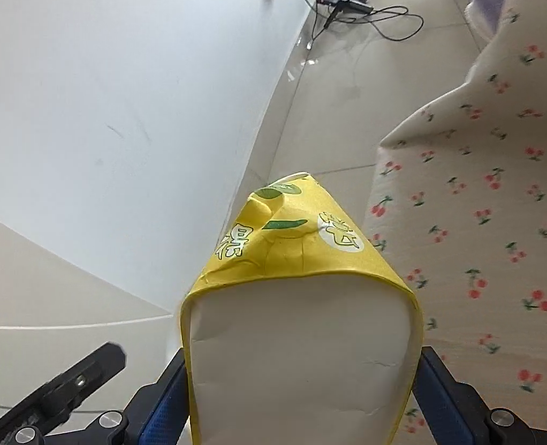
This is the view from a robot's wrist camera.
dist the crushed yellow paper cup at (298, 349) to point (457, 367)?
The real-world distance between the crushed yellow paper cup at (298, 349) and point (457, 367) is approximately 121 mm.
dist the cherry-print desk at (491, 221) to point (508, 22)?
The real-world distance between the cherry-print desk at (491, 221) and point (508, 22) is approximately 129 mm.
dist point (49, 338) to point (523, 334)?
The real-world distance between point (49, 338) and point (523, 334) is approximately 424 mm.
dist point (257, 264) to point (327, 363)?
The real-world distance between point (257, 264) and point (327, 363) is approximately 34 mm.
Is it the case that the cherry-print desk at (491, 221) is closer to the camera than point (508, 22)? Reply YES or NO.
NO
